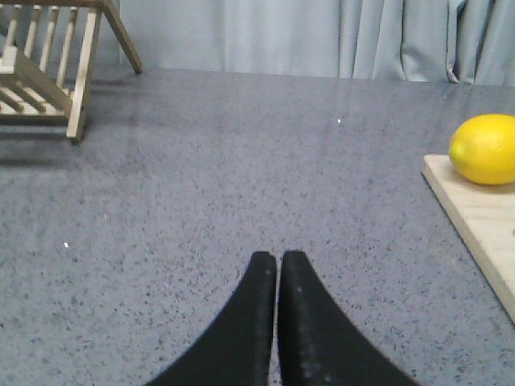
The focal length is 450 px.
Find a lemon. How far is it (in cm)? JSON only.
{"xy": [496, 149], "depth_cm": 38.7}
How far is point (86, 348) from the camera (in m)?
0.264
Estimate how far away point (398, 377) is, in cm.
6.5
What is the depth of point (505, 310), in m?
0.306
